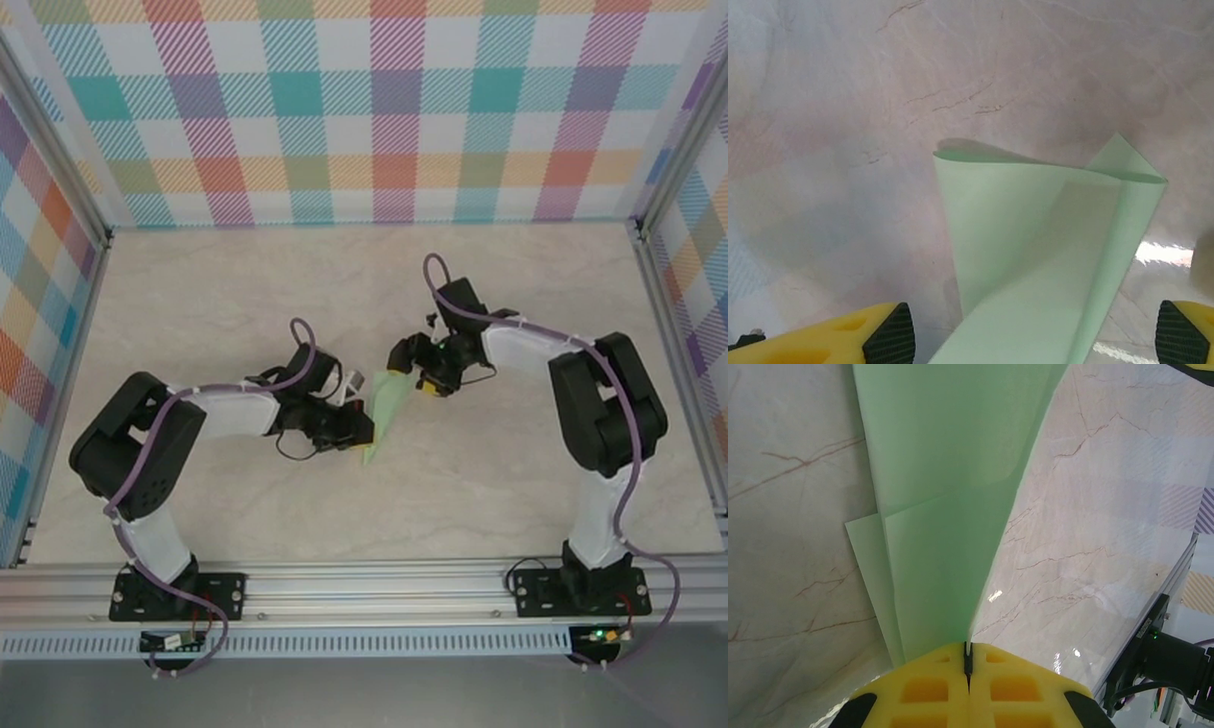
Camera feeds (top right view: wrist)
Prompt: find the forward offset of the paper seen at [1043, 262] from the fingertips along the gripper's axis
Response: 1.2in

